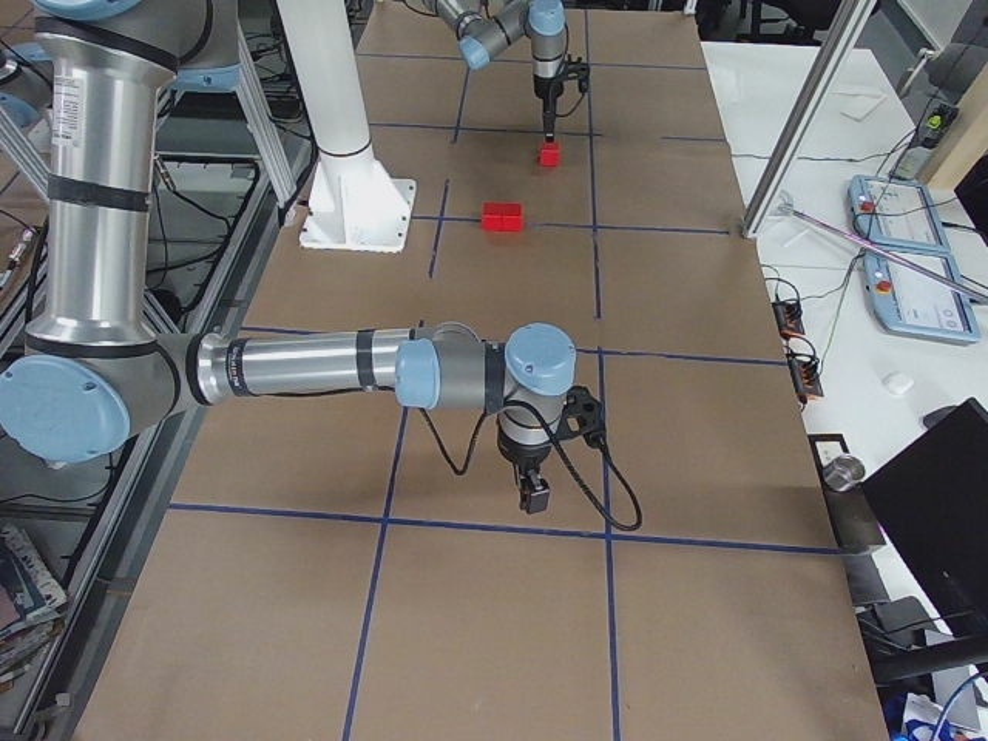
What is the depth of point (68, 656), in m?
1.640
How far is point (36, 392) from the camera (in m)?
0.555
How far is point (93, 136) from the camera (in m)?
0.538
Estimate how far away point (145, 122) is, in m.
0.562
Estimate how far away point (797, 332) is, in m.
1.375
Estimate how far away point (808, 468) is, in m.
1.083
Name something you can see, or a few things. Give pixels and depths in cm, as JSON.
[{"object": "metal cup", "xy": [843, 471], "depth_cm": 108.9}, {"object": "black laptop", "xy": [933, 500], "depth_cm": 85.6}, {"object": "aluminium frame post", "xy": [848, 25], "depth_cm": 101.8}, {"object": "stack of books", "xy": [33, 607], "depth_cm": 151.9}]
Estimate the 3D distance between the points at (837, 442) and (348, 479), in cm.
97.2
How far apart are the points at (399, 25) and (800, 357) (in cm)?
177.4
